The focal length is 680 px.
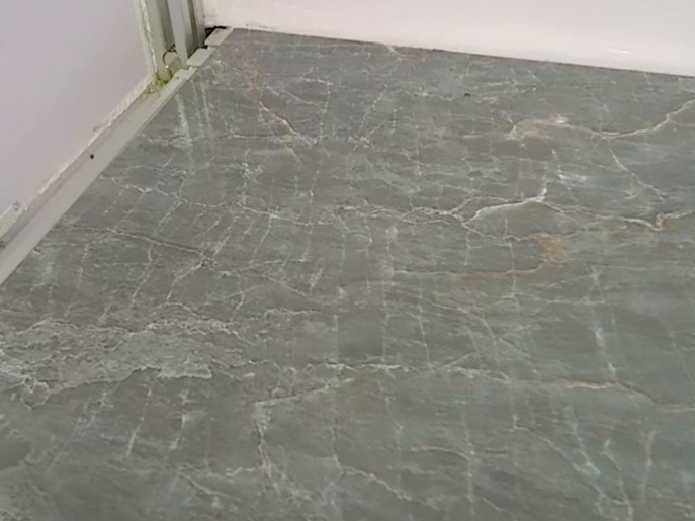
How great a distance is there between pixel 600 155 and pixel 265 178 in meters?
0.16

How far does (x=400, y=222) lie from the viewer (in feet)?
1.01

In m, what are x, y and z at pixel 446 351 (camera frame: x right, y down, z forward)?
(0.035, 0.031, 0.257)

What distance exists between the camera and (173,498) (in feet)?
0.70

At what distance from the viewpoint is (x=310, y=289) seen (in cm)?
28.0

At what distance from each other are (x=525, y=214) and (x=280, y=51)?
196mm

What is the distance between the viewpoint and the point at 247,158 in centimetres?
34.7

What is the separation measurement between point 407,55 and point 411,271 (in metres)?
0.18

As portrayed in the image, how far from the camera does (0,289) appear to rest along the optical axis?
0.920ft

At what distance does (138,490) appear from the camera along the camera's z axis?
0.22 meters

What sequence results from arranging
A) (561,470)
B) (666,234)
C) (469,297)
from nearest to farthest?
(561,470) < (469,297) < (666,234)

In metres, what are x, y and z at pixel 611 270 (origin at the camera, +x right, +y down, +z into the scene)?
(0.104, 0.004, 0.287)

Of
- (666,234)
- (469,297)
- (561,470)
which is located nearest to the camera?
(561,470)

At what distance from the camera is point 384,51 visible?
1.388 feet

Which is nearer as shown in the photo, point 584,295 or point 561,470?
point 561,470

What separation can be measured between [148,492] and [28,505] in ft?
0.13

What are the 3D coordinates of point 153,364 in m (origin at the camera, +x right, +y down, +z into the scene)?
(-0.075, 0.037, 0.252)

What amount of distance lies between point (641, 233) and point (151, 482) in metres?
0.22

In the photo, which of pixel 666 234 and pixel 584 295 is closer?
pixel 584 295

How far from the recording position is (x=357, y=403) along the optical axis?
240 mm

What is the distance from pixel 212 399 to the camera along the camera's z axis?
0.793ft

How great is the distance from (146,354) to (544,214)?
18.0 centimetres
